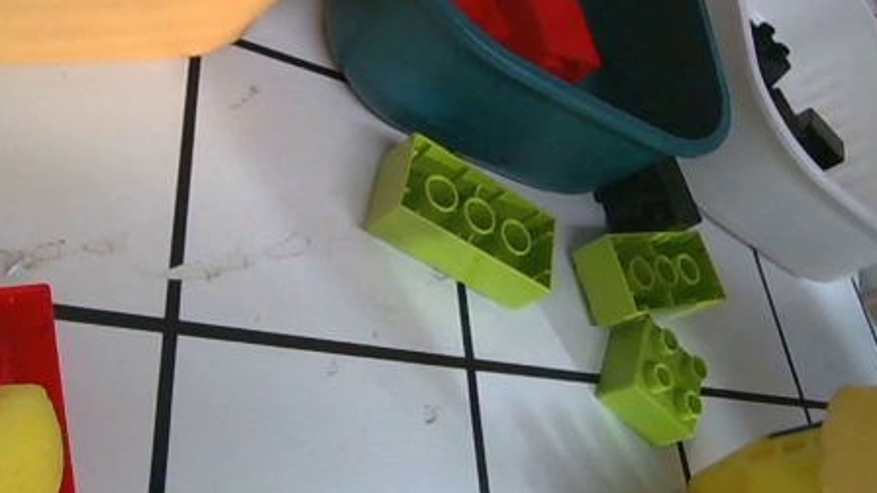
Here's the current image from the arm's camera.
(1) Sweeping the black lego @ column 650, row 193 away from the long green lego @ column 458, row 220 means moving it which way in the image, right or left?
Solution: right
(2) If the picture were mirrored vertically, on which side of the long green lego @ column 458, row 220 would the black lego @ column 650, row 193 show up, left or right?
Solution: right
